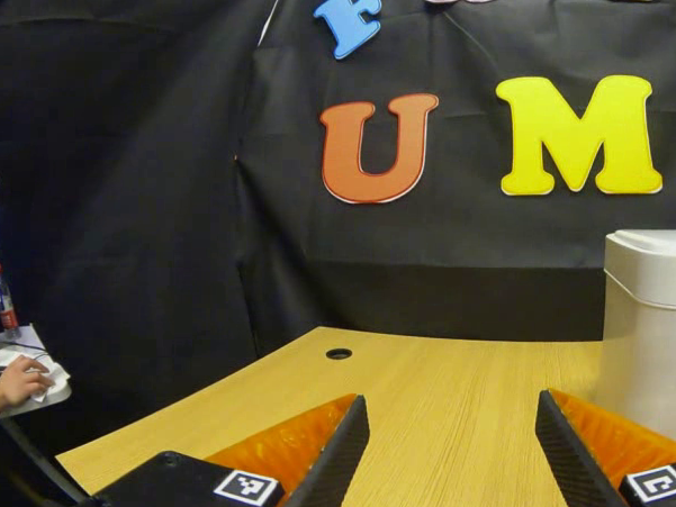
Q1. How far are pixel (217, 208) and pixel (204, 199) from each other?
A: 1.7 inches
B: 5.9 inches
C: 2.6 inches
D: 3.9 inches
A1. A: 1.7 inches

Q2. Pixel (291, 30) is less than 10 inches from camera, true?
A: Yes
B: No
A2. B: No

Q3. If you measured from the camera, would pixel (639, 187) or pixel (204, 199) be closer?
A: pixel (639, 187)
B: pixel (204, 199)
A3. A: pixel (639, 187)

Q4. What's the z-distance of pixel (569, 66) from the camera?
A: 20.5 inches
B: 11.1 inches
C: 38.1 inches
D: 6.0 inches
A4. A: 20.5 inches

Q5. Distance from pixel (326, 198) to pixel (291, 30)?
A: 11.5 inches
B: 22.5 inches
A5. B: 22.5 inches

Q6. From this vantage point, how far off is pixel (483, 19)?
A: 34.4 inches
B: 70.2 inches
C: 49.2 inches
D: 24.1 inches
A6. D: 24.1 inches

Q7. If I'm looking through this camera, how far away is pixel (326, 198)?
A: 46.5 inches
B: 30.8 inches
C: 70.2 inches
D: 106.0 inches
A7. B: 30.8 inches

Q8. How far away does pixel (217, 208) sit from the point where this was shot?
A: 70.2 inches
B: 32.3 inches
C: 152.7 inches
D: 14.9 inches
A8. B: 32.3 inches

